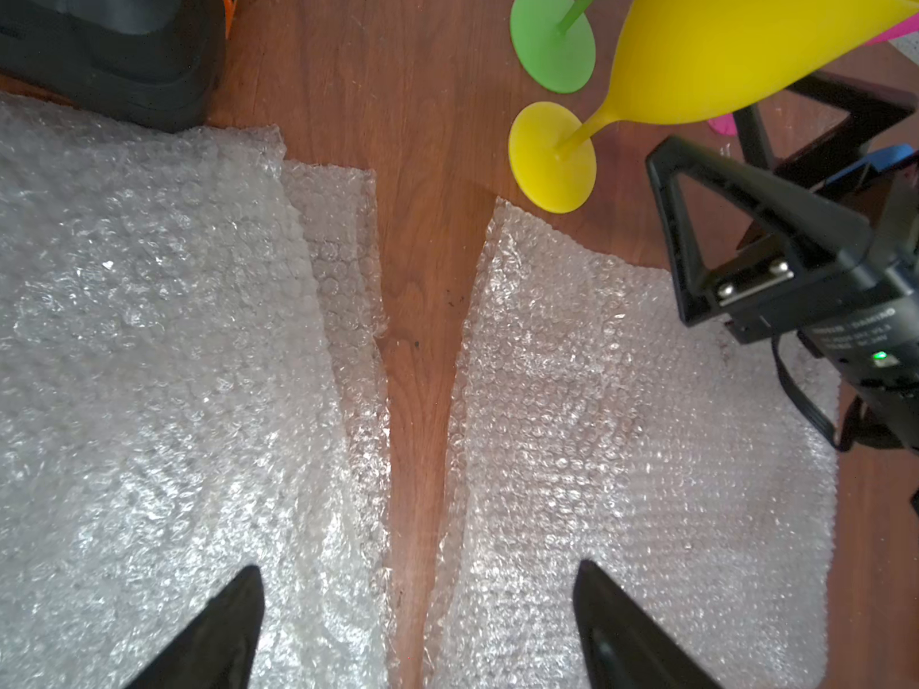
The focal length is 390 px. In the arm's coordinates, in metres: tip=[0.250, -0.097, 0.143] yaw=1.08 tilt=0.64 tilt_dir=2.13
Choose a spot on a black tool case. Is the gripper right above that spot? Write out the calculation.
Black tool case: pixel (130, 55)
Spot straight below the gripper: (345, 469)
Offset right in the picture: about -0.089 m
Offset up in the picture: about 0.156 m
Picture right, in the arm's axes = (cos(yaw), sin(yaw)) = (cos(1.08), sin(1.08)) = (0.471, 0.882)
Picture up, in the arm's axes = (-sin(yaw), cos(yaw)) = (-0.882, 0.471)
Move = offset right * picture right + offset up * picture up = -0.089 * (0.471, 0.882) + 0.156 * (-0.882, 0.471) = (-0.180, -0.005) m
Target = tip + move = (0.250, -0.097) + (-0.180, -0.005) = (0.070, -0.102) m
Distance to move = sqrt((-0.180)^2 + (-0.005)^2) = 0.180 m
Lined up (within 0.02 m)? 0.180 >= 0.02, so no
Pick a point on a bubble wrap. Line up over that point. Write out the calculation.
Bubble wrap: pixel (635, 453)
Spot straight below the gripper: (345, 469)
Offset right in the picture: about 0.209 m
Offset up in the picture: about -0.005 m, after correcting for the viewing angle (in raw pixels, the point is above the landing spot)
Picture right, in the arm's axes = (cos(yaw), sin(yaw)) = (cos(1.08), sin(1.08)) = (0.471, 0.882)
Picture up, in the arm's axes = (-sin(yaw), cos(yaw)) = (-0.882, 0.471)
Move = offset right * picture right + offset up * picture up = 0.209 * (0.471, 0.882) + (-0.005) * (-0.882, 0.471) = (0.103, 0.182) m
Target = tip + move = (0.250, -0.097) + (0.103, 0.182) = (0.353, 0.085) m
Distance to move = sqrt(0.103^2 + 0.182^2) = 0.209 m
Already lined up (within 0.02 m)? 0.209 >= 0.02, so no
